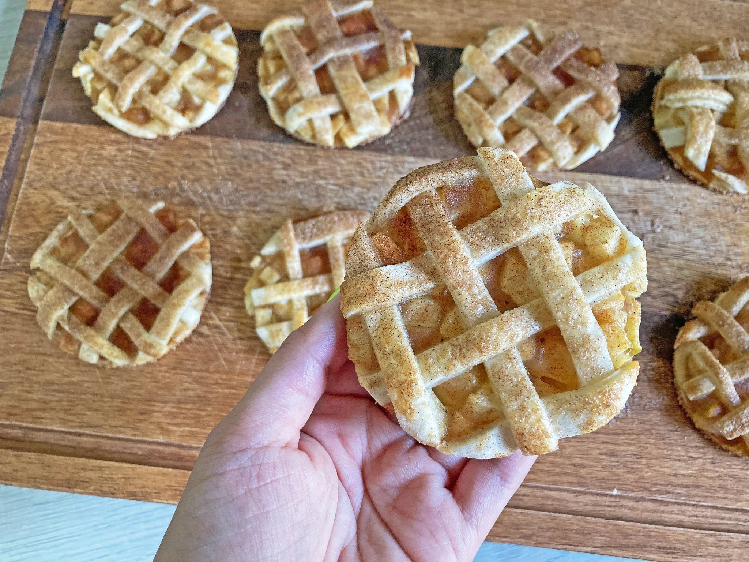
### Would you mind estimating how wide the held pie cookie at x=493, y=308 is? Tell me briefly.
The span of the held pie cookie at x=493, y=308 from edge to edge is 80 mm.

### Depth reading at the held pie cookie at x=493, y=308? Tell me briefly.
The held pie cookie at x=493, y=308 lies at roughly 176 mm from the camera.

